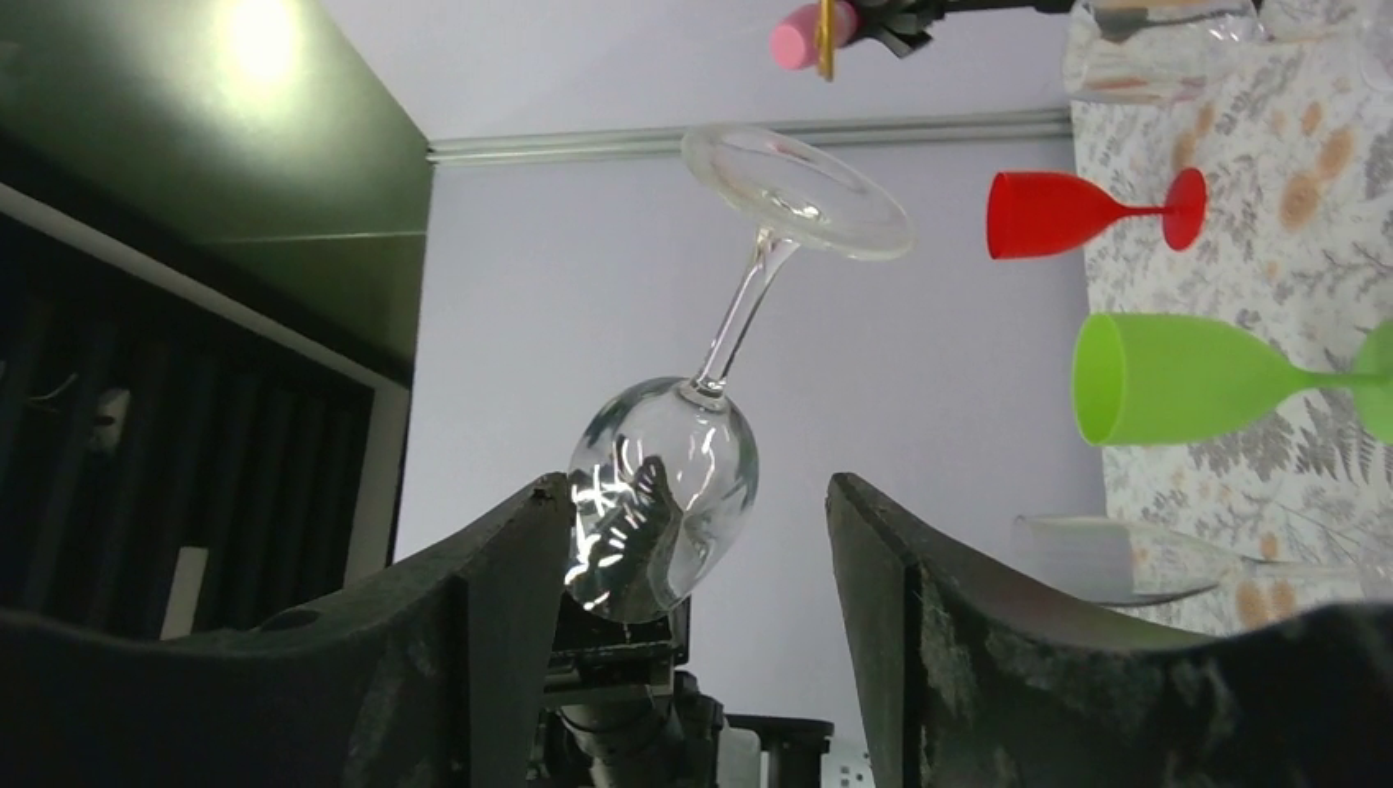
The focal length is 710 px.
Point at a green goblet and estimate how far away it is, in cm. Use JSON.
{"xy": [1181, 378], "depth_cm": 38.7}
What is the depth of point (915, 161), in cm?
100.3
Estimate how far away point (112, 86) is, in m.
1.18
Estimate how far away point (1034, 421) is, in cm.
88.9
